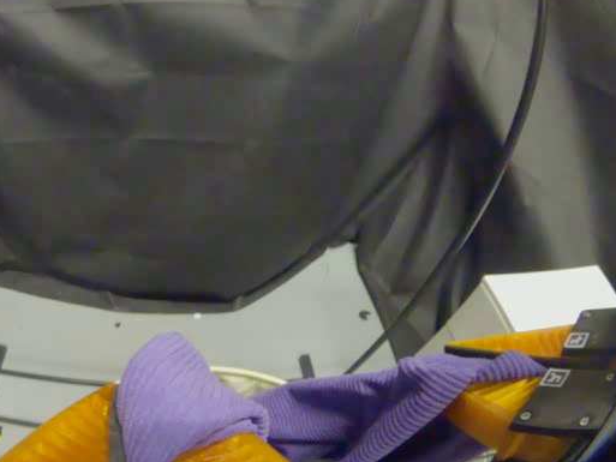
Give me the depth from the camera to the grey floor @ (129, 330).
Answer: 1079 mm
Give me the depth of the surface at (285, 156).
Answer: 1016 mm
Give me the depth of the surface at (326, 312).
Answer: 1379 mm
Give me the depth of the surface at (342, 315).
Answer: 1392 mm
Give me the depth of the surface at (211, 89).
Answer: 824 mm
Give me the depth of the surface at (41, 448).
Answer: 70 mm
